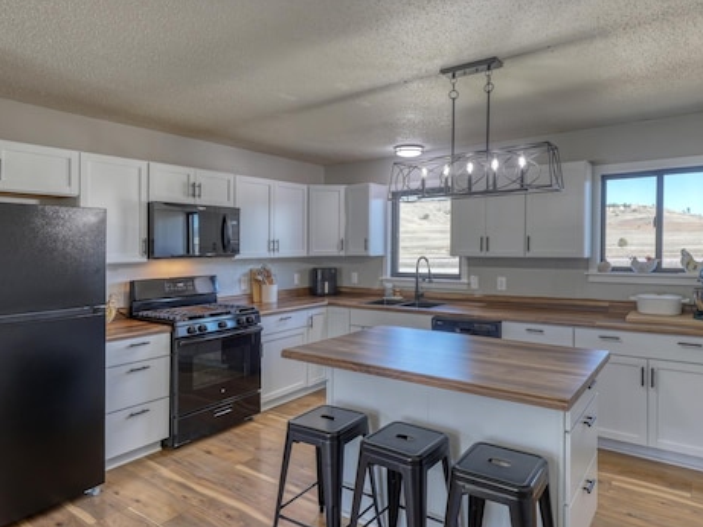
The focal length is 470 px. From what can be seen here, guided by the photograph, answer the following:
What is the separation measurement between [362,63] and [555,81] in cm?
116

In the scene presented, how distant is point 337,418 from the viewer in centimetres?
225

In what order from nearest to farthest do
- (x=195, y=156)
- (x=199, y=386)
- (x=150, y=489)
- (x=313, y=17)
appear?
(x=313, y=17), (x=150, y=489), (x=199, y=386), (x=195, y=156)

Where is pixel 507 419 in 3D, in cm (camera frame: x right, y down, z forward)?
(65, 65, 194)

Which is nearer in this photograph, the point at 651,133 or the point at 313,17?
the point at 313,17

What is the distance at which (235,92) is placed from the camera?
3013 mm

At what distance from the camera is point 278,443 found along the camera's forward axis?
346 cm

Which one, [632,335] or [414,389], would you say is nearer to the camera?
[414,389]

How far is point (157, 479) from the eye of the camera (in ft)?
9.82

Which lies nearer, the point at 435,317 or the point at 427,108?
the point at 427,108

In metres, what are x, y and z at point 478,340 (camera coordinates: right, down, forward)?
(0.72, 0.43, 2.63)

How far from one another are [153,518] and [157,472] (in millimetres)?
537

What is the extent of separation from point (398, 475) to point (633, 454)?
6.57ft

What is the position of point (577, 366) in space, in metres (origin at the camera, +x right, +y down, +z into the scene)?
(1.01, 0.46, 2.05)

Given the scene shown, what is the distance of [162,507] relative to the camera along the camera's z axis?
8.74ft

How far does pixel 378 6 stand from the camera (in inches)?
75.4

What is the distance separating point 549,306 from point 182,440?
3083mm

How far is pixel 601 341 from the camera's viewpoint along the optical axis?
321cm

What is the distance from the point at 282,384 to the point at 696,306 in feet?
10.8

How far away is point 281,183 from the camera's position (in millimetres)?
4669

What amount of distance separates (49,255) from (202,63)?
1292 mm

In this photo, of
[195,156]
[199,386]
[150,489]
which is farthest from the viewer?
[195,156]

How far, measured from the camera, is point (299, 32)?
2.17 meters
